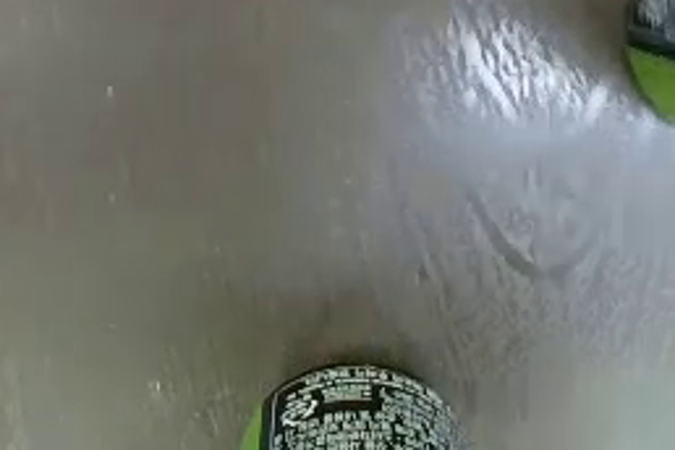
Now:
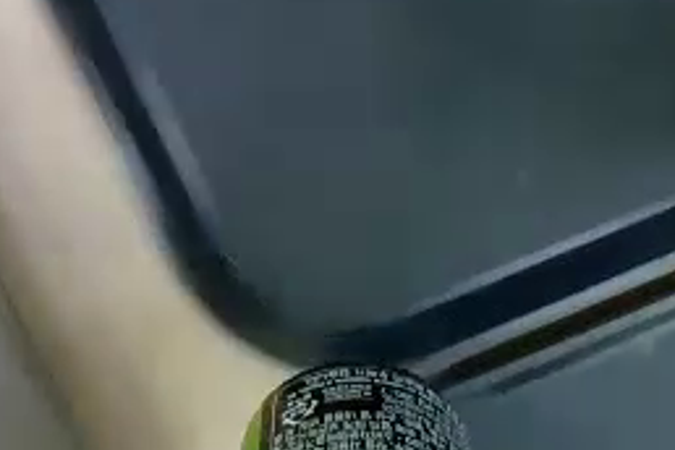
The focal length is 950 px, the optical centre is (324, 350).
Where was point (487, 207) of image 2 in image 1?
out of view
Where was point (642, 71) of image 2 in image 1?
out of view
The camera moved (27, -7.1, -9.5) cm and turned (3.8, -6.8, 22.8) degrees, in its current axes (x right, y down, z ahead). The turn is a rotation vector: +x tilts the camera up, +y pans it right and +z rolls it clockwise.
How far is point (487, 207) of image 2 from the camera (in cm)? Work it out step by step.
Match in image 1: out of view, so can't triangulate
Depth ≈ 28.5 cm
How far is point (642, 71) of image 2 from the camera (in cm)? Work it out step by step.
Match in image 1: out of view, so can't triangulate
Depth ≈ 27.2 cm
